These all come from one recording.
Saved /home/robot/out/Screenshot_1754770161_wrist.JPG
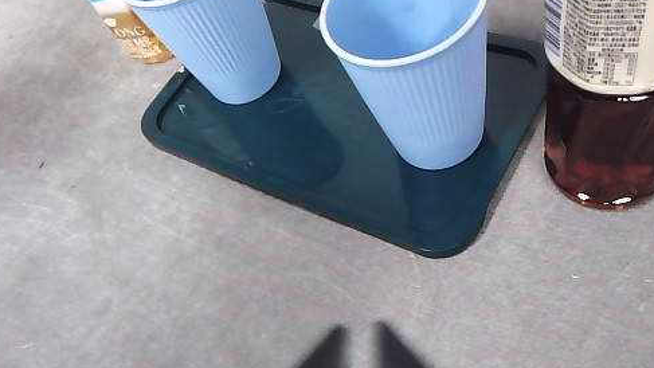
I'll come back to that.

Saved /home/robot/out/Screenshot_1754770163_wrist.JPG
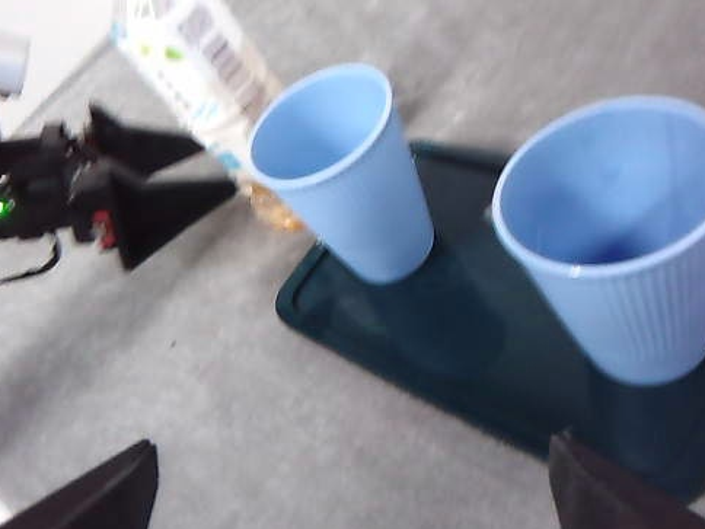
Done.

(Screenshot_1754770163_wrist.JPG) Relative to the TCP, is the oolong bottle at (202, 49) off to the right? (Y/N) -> N
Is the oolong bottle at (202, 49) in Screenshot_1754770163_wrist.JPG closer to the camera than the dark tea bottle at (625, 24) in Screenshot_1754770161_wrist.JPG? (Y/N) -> N
